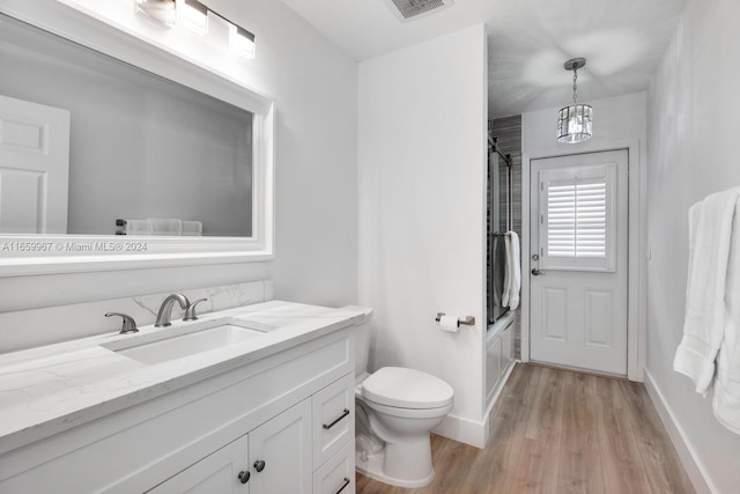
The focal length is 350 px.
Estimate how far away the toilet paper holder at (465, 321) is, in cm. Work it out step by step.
Opposite edges: (435, 318), (475, 322)
Real size ~ 23.8 cm
Size in the image = sqrt((475 - 435)**2 + (322 - 318)**2) = 40 px
Depth = focal length * real size / size in the image = 350 * 23.8 / 40 = 208.2 cm
